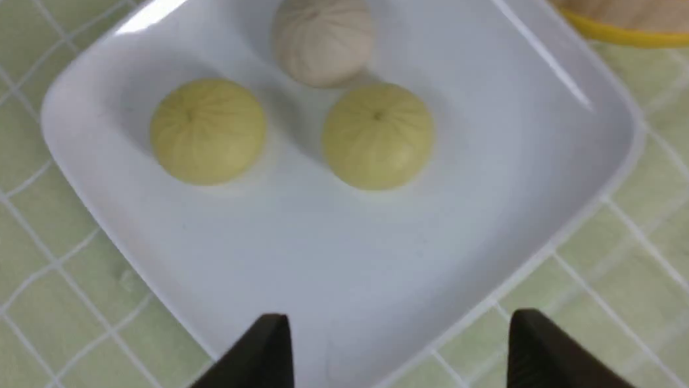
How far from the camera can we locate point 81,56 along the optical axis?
330mm

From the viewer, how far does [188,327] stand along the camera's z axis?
1.006 ft

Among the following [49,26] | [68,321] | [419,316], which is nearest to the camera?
[419,316]

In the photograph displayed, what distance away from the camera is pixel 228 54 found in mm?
346

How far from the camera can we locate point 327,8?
30.3 centimetres

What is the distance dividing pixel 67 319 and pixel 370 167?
0.620 ft

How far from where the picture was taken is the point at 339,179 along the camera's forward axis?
12.93 inches

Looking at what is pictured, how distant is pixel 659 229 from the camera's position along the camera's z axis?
315 mm

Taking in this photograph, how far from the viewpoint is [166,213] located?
0.332m

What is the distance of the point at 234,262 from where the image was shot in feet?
1.070

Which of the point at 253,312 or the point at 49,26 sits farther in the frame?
the point at 49,26

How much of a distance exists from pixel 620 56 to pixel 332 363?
0.760 ft

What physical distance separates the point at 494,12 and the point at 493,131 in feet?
0.213

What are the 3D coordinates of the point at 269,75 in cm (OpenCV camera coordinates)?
(-4.2, -6.7, 34.3)

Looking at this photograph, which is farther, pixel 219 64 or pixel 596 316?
pixel 219 64

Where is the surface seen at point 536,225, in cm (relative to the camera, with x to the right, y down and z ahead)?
(9.9, 1.6, 30.3)

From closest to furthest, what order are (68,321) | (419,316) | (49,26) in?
(419,316), (68,321), (49,26)

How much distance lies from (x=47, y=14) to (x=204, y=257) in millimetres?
184

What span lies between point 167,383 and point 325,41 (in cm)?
20.0

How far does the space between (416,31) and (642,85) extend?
0.130m

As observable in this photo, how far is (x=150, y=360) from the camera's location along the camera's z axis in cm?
32.8

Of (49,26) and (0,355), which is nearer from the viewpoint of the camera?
(0,355)

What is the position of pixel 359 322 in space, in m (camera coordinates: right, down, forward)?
(0.008, 0.068, 0.313)
